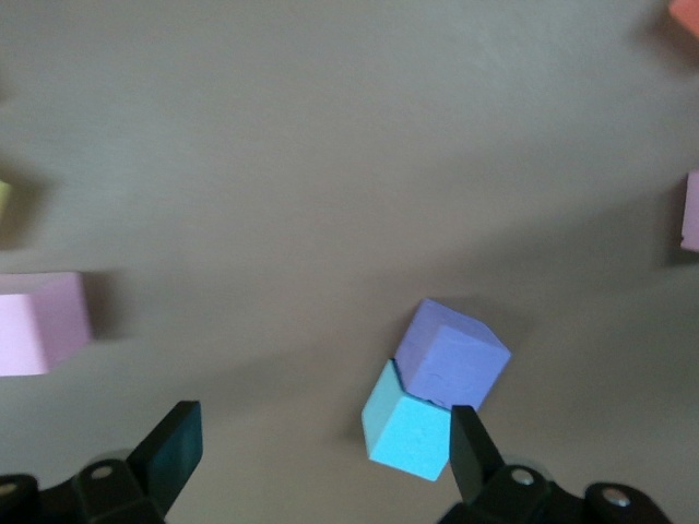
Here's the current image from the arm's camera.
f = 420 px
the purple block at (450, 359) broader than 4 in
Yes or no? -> no
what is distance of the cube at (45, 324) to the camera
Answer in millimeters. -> 291 mm
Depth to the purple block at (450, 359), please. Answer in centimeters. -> 30.8 cm
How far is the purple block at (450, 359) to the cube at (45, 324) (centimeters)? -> 28.6 cm
